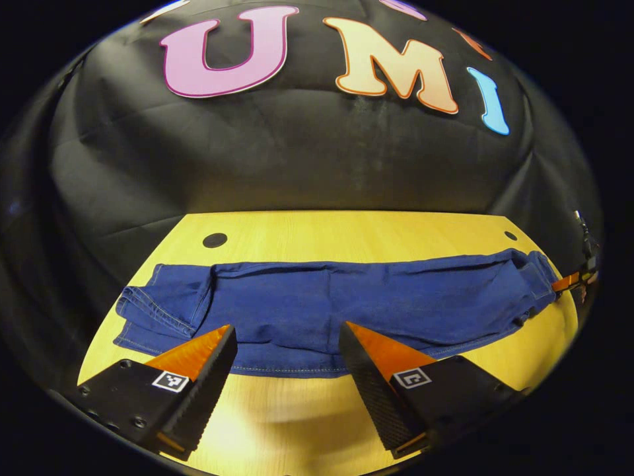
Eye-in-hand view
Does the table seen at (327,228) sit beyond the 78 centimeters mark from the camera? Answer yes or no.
No
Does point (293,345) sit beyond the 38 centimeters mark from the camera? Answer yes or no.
No
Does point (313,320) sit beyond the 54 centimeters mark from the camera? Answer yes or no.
No
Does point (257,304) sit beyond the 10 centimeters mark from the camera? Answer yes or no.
Yes
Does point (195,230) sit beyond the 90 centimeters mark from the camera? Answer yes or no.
No
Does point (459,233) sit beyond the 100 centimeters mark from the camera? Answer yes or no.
No
